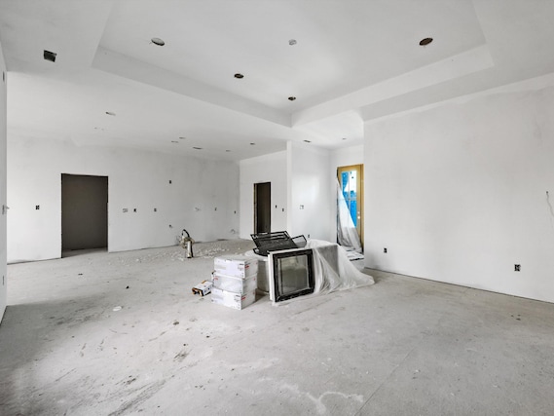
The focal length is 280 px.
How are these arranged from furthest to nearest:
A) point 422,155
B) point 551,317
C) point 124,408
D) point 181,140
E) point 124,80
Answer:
point 181,140 → point 422,155 → point 124,80 → point 551,317 → point 124,408

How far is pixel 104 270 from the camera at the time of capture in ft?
17.0

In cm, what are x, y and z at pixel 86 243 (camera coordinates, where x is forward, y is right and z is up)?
(792, -526, -97)

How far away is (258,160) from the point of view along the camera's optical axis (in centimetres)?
903

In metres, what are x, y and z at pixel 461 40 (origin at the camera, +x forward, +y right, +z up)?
(3.09, 2.12, 1.91)

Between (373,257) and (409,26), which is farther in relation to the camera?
(373,257)

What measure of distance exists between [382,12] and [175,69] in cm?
272

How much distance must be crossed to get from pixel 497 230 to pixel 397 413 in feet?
10.6

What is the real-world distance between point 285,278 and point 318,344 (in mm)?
1213

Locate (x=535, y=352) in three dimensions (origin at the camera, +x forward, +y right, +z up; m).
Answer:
(2.18, 2.11, -1.17)

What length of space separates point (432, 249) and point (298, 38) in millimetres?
3581

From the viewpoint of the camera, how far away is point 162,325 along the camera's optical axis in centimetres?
278

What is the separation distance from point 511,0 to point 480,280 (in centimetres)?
329

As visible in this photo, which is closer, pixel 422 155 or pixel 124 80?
pixel 124 80

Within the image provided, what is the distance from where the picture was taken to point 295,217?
22.0 feet

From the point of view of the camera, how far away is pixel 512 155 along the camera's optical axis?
353cm

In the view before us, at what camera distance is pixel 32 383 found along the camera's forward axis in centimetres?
193

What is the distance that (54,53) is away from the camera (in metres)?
3.08

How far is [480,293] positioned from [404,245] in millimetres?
1256

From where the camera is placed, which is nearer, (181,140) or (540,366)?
(540,366)

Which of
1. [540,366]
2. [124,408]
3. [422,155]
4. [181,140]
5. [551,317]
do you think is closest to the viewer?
[124,408]

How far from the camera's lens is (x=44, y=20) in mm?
2539

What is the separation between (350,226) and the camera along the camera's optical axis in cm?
738
